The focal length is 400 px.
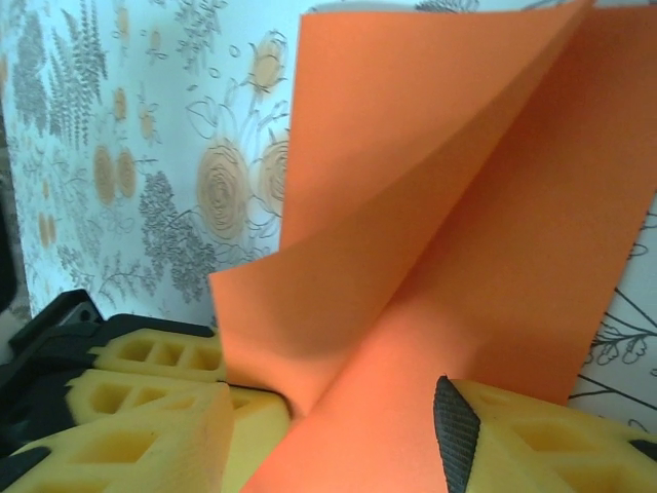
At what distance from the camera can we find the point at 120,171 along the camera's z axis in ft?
0.797

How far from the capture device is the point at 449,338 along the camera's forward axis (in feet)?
0.330

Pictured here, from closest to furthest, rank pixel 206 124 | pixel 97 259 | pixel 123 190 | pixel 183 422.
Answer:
pixel 183 422
pixel 206 124
pixel 123 190
pixel 97 259

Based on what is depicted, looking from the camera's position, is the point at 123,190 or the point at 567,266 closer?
the point at 567,266

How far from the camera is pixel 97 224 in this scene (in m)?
0.288

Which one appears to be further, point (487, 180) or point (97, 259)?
point (97, 259)

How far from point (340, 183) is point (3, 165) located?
2.159 feet

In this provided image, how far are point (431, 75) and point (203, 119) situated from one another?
109mm

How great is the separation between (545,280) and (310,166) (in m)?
0.074

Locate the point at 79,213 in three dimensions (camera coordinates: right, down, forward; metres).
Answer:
(-0.201, -0.026, 0.316)

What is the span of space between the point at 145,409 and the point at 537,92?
99 mm

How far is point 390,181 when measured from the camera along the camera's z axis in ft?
0.344

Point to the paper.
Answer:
(452,175)

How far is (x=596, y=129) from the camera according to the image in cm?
7.4

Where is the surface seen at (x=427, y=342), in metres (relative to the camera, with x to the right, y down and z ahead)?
(0.025, 0.025, 0.105)

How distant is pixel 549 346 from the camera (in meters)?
0.084

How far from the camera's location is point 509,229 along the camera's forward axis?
0.286 feet

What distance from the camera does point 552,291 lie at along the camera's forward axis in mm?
82
